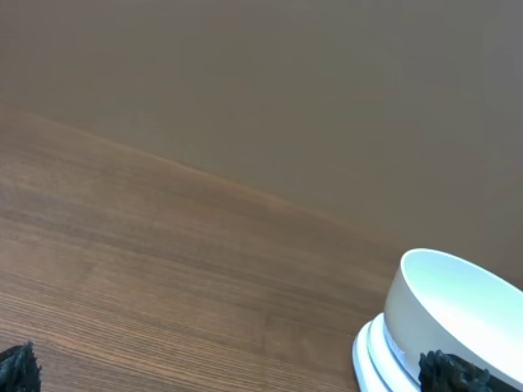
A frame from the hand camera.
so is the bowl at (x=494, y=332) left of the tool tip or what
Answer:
no
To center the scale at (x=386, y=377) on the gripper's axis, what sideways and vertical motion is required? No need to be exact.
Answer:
It's 12cm right and 19cm down.
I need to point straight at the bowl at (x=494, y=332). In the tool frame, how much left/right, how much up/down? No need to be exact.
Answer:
The gripper should go 25cm right and 20cm down.
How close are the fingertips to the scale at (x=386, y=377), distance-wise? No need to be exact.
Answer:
Approximately 28cm.
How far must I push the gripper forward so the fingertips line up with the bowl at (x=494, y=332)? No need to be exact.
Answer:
Roughly 24cm ahead of the tips.
